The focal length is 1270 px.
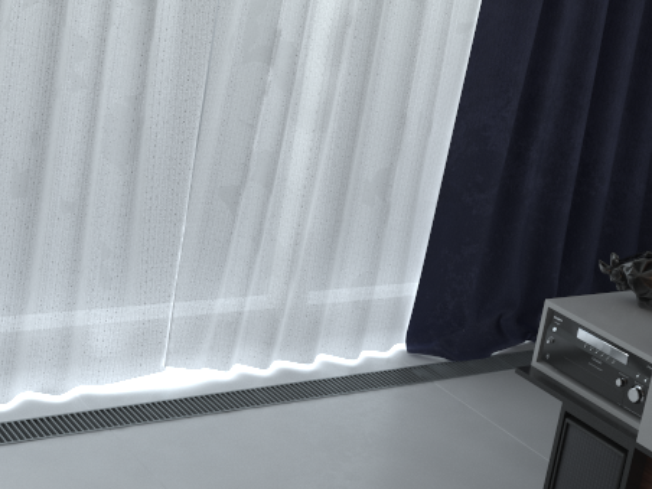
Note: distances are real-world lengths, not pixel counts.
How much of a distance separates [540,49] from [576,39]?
141 millimetres

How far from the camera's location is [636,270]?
3344 millimetres

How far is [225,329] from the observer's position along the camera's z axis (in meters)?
3.75

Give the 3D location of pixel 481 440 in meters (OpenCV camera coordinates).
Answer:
(0.44, 0.55, 3.64)

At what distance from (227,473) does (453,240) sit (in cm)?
123

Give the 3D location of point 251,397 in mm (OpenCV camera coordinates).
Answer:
(-206, 428, 3680)

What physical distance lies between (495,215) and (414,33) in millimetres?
818

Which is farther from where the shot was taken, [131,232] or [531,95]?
[531,95]

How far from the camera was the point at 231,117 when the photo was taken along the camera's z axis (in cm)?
352

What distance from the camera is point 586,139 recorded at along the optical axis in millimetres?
4346

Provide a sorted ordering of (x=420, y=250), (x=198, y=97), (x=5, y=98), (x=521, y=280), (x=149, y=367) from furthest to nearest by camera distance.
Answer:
(x=521, y=280)
(x=420, y=250)
(x=149, y=367)
(x=198, y=97)
(x=5, y=98)

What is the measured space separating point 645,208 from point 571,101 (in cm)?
70

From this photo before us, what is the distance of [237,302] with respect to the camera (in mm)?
3722

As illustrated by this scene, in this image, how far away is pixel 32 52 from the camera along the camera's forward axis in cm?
312

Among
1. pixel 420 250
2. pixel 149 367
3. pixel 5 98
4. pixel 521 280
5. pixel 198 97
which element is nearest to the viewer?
pixel 5 98

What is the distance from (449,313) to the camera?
4.22m

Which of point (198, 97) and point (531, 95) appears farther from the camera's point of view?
point (531, 95)

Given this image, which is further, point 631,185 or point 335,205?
point 631,185

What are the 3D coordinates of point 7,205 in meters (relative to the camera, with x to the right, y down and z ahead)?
(-0.79, -0.10, 3.24)

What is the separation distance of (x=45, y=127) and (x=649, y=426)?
1620mm

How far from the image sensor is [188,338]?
3.68 m

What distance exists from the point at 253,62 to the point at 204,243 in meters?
0.53

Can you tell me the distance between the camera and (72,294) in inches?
134
